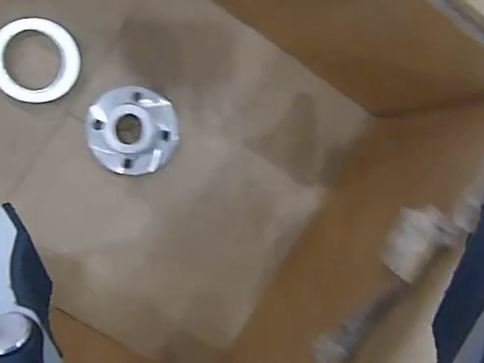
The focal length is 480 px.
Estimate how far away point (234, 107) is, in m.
0.321
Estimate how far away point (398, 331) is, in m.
0.187
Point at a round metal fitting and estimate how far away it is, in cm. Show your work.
Location: (134, 132)
Edges: (87, 130), (177, 130)
Apparent size = 177 − 87 = 90 px
Actual size ≈ 5.5 cm
Distance = focal length × actual size / apparent size = 480 × 5.5 / 90 = 29.3 cm
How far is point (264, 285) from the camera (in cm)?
33.2
